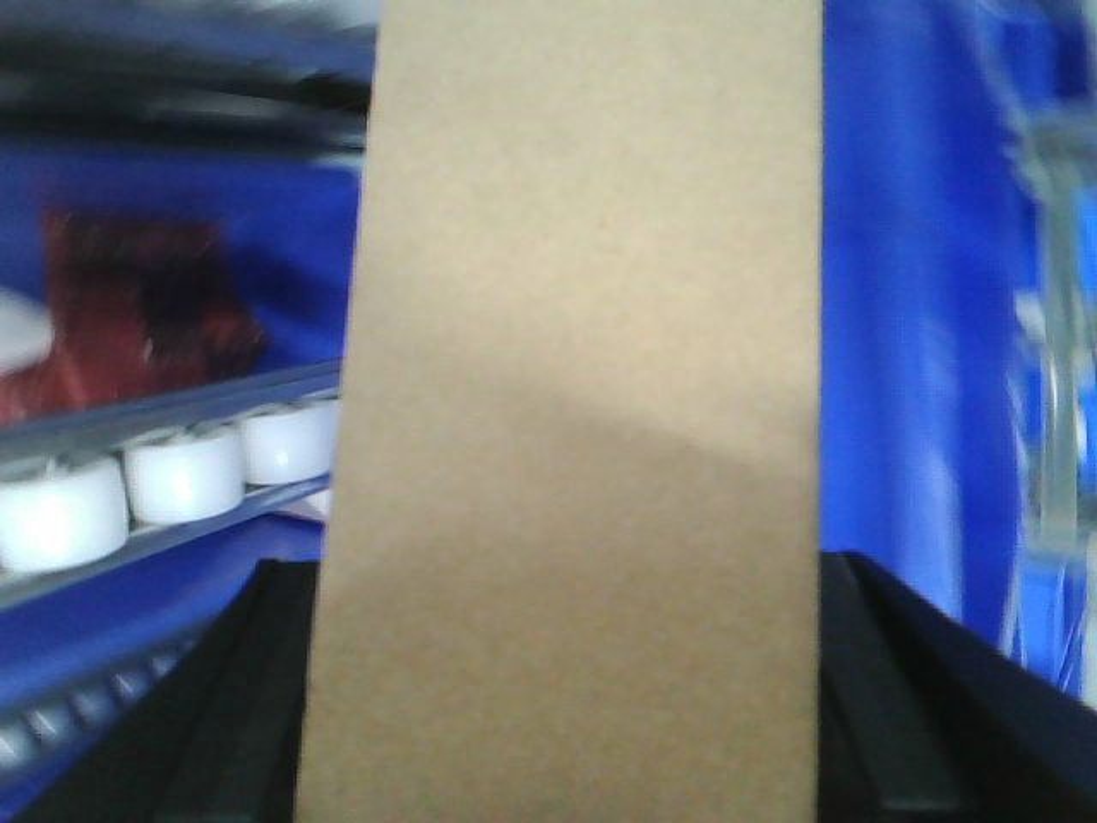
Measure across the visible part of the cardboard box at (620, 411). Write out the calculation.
Physical size ≈ 4.7 cm
Edge pixels: (343, 409), (818, 413)
Size in the image = √((818 − 343)² + (413 − 409)²) = 475 px
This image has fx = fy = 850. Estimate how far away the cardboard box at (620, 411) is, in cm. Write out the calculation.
Distance from the camera = focal length × physical size / size in the image = 850 × 4.7 / 475 = 8.4 cm
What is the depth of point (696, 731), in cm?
7.8
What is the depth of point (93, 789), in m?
0.068
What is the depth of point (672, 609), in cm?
8.1
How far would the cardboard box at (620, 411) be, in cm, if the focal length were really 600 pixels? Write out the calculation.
Distance from the camera = focal length × physical size / size in the image = 600 × 4.7 / 475 = 5.9 cm
